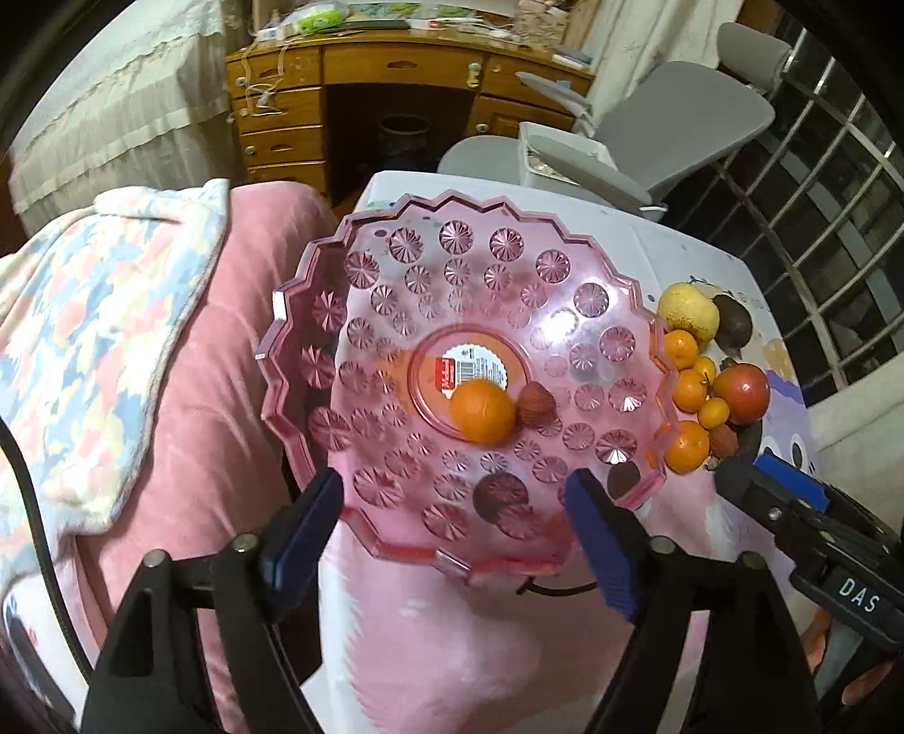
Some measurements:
If the arms must not cross, with one working from the image's left and the other from its right, which object goes to the right arm, the dark avocado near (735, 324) or the larger orange near (481, 409)?
Answer: the dark avocado
If the dark avocado were shoved sideways into the larger orange near (481, 409), which side of the dark avocado would take the hit, right or left, as the camera sees it?
Answer: left
